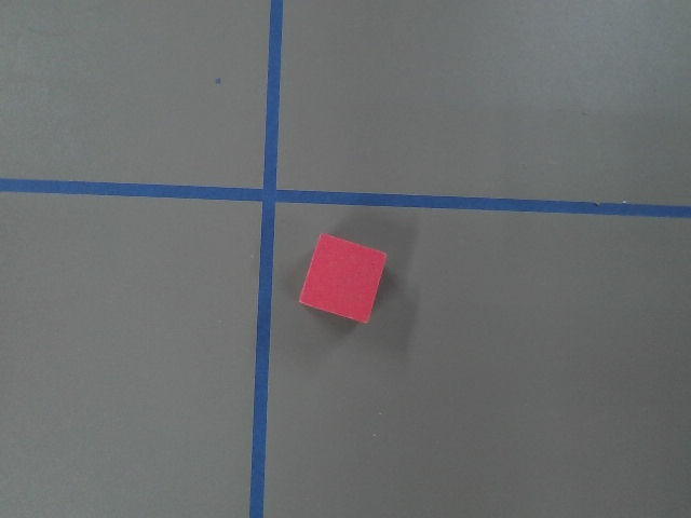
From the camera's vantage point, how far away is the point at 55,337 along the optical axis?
1.236 feet

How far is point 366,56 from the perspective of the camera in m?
0.412

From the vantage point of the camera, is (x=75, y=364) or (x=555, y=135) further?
(x=555, y=135)

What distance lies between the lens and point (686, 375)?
1.338 ft

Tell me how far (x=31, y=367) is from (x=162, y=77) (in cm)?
24.5

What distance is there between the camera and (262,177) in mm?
398

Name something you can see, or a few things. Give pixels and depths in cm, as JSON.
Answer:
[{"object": "tape crossing", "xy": [266, 193], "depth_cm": 39.7}]

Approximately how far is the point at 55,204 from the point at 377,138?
256 mm

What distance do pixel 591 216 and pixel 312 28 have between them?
0.277 m

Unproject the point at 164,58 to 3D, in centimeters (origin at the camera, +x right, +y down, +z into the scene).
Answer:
(-14.5, -16.2, 40.1)

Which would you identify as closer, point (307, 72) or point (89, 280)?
point (89, 280)

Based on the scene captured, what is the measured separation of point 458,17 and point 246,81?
185mm

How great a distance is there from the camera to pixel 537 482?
39.2cm

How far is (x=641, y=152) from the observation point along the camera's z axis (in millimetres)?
422

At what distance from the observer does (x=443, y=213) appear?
15.98 inches

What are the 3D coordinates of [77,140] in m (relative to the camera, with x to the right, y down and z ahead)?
(-0.209, -0.094, 0.390)

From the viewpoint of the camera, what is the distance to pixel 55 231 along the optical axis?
383 millimetres
